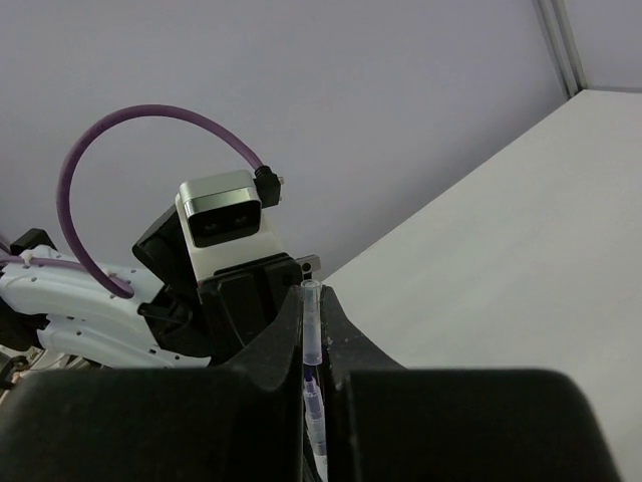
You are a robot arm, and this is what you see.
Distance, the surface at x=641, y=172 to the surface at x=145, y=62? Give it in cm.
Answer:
Around 72.3 cm.
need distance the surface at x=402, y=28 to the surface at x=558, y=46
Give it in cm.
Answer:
I'd say 30.3 cm.
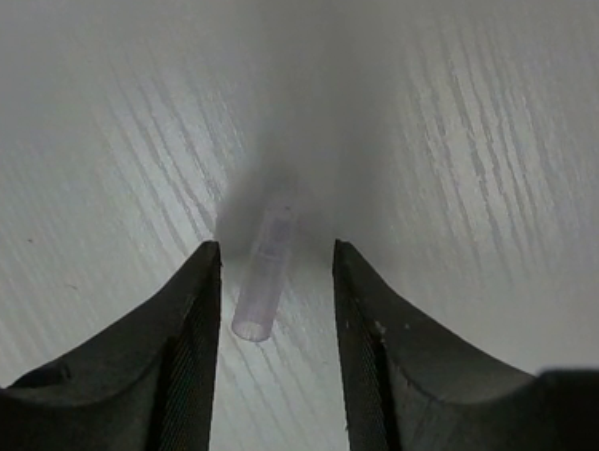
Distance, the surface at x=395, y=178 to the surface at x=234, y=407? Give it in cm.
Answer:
Around 7.6 cm.
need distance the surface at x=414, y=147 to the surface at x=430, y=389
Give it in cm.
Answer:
I'd say 8.3 cm.
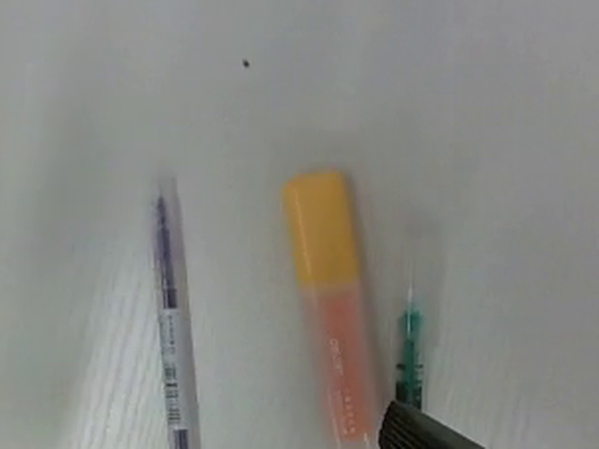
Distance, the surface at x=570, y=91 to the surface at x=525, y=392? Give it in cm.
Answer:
Around 11.2 cm.
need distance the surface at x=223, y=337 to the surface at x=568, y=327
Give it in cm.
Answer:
I'd say 12.8 cm.
